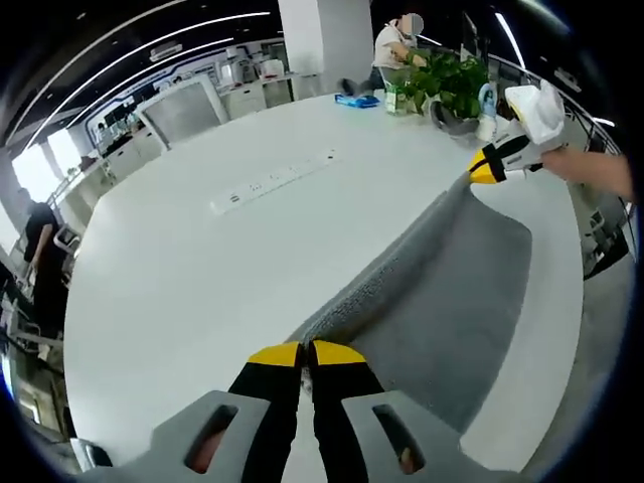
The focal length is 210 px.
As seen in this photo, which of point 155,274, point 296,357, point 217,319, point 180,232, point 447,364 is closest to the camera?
point 296,357

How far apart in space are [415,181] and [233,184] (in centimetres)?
32.6

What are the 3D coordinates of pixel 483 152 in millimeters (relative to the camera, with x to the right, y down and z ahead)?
(245, -135, 216)

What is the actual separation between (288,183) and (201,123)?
0.848m

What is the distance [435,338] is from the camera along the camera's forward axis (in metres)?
0.150

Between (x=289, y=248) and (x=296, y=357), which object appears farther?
(x=289, y=248)

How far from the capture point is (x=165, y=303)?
21.4 centimetres

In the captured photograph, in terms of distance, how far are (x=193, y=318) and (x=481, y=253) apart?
341mm

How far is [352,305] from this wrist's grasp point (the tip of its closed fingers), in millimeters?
31

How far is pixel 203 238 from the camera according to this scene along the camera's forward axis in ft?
0.926

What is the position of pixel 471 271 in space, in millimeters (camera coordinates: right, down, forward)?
(168, 28, 184)

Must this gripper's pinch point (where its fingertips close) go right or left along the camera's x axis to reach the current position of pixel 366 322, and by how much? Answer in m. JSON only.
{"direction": "right", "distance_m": 0.043}

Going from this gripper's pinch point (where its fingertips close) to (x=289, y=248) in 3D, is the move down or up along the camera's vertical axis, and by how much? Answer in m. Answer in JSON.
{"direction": "up", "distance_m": 0.047}

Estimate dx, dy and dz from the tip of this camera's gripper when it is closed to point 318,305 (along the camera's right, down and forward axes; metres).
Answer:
(0.005, 0.009, 0.080)

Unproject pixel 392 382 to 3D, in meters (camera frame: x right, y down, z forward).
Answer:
(0.060, 0.108, 0.133)

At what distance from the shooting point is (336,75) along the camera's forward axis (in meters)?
2.372

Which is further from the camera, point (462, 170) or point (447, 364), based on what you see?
point (462, 170)

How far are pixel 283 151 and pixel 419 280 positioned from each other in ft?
1.277

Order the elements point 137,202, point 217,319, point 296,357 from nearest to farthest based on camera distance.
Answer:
point 296,357 < point 217,319 < point 137,202

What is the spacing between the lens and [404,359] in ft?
0.470

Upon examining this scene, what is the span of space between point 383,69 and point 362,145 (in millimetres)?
1169

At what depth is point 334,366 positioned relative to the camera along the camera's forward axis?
7.9 cm

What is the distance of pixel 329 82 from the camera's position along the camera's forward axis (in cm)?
240.4

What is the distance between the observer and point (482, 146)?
17.67 inches

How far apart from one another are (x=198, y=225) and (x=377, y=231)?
268 millimetres

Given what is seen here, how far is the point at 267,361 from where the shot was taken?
83 millimetres

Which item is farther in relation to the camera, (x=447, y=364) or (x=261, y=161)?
(x=261, y=161)
